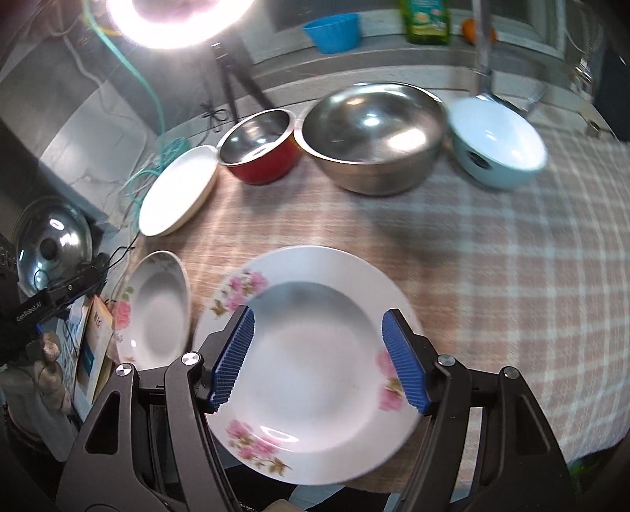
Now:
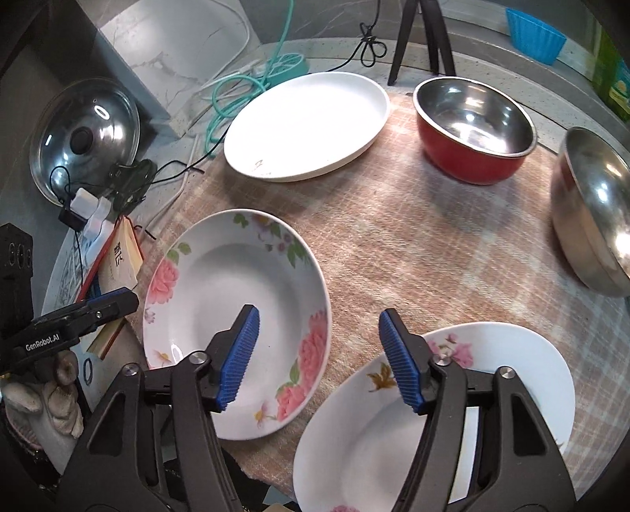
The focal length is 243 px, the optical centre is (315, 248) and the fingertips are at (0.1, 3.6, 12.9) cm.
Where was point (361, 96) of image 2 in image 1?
[203, 160]
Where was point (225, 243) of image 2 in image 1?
[149, 277]
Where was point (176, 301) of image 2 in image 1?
[133, 323]
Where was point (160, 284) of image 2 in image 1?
[122, 316]
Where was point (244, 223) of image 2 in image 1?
[153, 261]
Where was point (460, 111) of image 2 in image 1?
[254, 141]
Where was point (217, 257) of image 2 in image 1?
[148, 288]
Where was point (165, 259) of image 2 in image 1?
[121, 301]
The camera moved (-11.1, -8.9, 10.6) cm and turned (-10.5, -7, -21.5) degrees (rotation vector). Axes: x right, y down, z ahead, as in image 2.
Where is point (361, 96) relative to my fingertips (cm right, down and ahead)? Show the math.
Same point in image 1: (203, 160)
Lens distortion: too large to triangulate
Depth ≈ 23.1 cm
Right of the camera ≈ 5.1 cm
Down from the camera ≈ -17.1 cm
From the fingertips = (right, down, depth) - fingertips = (5.1, -17.1, 23.1) - (0.1, 3.6, 12.9) = (5.0, -20.7, 10.2) cm
If I closed now, would that point be between the fingertips? no
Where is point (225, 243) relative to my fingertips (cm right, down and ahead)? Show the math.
Same point in image 1: (149, 277)
Lens distortion: too large to triangulate
Depth ≈ 19.7 cm
Right of the camera ≈ -7.7 cm
Down from the camera ≈ -0.5 cm
From the fingertips = (right, down, depth) - fingertips = (-7.7, -0.5, 19.7) - (0.1, 3.6, 12.9) = (-7.8, -4.1, 6.8) cm
If I closed now, would that point be between the fingertips? no
